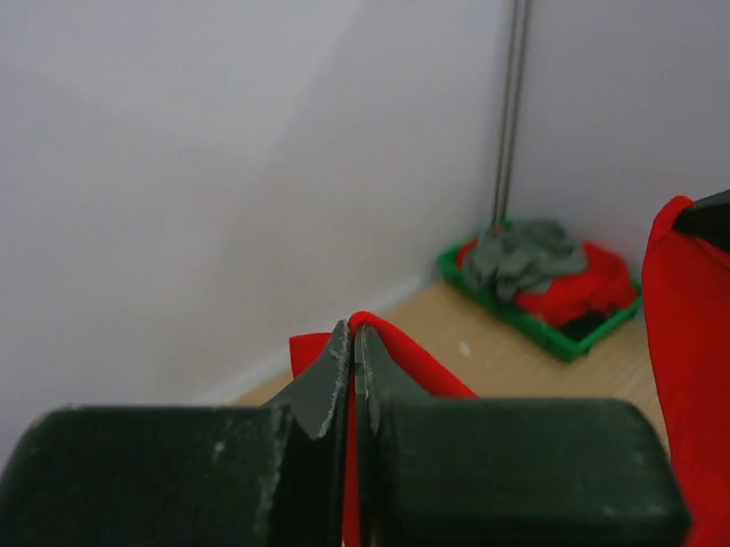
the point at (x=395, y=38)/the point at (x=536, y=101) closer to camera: point at (x=395, y=38)
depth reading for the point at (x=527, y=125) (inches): 37.4
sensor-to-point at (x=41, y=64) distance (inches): 18.9
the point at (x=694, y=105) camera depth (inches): 27.1
